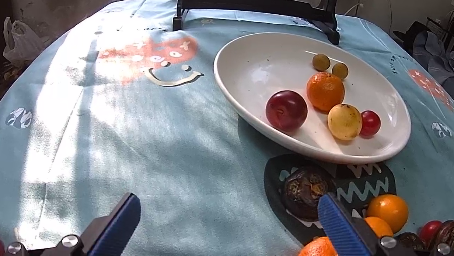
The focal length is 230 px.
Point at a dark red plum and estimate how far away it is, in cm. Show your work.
Position in the image: (286, 110)
Edges: (271, 95), (301, 125)
Size in the image = √((301 - 271)² + (125 - 95)²) = 42 px
Physical size ≈ 3.9 cm
Distance = focal length · physical size / size in the image = 230 · 3.9 / 42 = 21.4 cm
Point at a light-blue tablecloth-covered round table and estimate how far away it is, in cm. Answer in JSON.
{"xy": [155, 154], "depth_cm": 19.3}
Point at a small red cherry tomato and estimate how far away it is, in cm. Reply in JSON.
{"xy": [369, 122], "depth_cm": 21.2}
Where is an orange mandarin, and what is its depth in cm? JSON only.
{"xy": [325, 86], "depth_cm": 23.1}
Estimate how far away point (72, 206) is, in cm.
14.7
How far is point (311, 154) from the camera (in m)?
0.17
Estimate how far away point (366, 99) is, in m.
0.28
